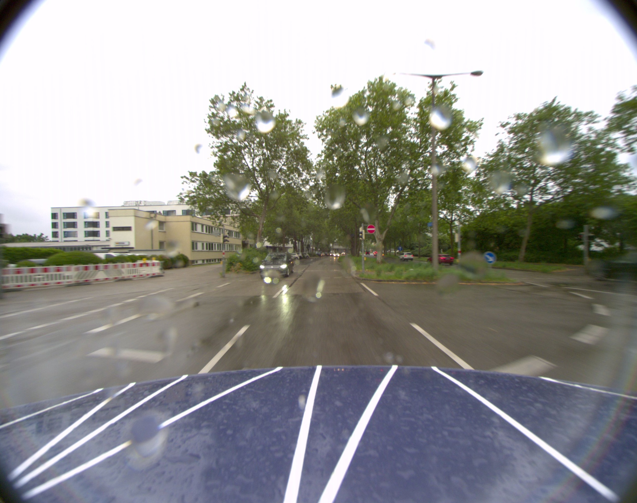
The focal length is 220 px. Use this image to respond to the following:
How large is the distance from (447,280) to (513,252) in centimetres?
2636

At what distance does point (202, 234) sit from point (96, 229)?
68.0 metres

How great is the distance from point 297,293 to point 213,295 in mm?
3489

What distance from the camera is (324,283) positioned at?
1166 centimetres

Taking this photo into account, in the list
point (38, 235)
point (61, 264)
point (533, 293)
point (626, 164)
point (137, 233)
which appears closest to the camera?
point (533, 293)

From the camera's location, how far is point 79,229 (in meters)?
73.5

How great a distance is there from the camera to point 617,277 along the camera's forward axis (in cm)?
1128

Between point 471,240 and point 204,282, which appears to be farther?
point 471,240

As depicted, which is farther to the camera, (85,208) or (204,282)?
(85,208)

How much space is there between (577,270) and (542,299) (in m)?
15.7

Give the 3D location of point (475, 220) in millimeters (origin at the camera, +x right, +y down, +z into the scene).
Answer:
(22426, -4888, 32286)

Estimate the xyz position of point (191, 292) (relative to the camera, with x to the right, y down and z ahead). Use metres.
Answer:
(-5.80, 1.74, 10.08)

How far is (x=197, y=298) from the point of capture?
341 inches

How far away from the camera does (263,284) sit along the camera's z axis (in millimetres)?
12016

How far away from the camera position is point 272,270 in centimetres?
1368

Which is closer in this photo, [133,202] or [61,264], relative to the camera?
[61,264]

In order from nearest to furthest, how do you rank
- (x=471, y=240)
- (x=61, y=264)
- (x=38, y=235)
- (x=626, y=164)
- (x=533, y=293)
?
(x=533, y=293) → (x=61, y=264) → (x=626, y=164) → (x=471, y=240) → (x=38, y=235)

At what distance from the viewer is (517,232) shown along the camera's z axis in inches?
1129

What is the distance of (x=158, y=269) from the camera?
50.5ft

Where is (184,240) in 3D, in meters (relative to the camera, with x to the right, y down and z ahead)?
(-19.36, -1.93, 31.98)

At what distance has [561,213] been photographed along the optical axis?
21.9 meters

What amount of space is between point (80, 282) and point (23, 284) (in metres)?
3.45

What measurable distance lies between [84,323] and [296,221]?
3595cm
